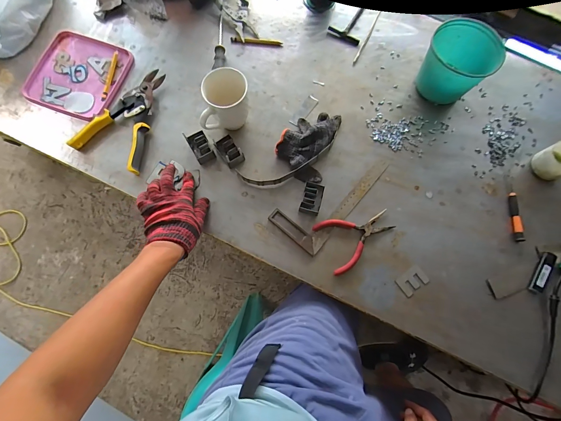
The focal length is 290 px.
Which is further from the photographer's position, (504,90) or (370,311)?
(504,90)

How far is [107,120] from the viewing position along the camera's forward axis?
0.61 meters

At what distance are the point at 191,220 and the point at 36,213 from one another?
1292mm

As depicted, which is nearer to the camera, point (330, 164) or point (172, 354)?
point (330, 164)

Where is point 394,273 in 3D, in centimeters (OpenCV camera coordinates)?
(21.3, 11.9, 54.8)

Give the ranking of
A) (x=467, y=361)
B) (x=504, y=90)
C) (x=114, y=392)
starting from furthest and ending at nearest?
(x=114, y=392) → (x=504, y=90) → (x=467, y=361)

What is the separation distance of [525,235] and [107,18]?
3.328 feet

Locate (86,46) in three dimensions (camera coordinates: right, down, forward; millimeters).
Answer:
(-443, -373, 667)

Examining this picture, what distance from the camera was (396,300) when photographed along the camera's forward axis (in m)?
0.54

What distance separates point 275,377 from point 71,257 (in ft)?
4.14

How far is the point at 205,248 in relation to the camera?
1.31 metres

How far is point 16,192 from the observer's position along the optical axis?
1378 millimetres

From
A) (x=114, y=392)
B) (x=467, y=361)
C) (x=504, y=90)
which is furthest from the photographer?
(x=114, y=392)

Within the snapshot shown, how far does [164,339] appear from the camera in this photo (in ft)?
4.00

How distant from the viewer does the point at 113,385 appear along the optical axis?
3.869 feet

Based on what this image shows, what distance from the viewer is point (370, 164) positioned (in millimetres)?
601

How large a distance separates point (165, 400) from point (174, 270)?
510 millimetres

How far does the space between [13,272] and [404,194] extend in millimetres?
1609

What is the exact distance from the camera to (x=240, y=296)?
1.27 m

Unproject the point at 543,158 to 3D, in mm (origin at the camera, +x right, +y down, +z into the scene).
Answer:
(509, -102, 567)

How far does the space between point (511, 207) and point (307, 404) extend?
524 millimetres

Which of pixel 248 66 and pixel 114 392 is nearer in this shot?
pixel 248 66

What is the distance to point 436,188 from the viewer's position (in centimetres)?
58.4
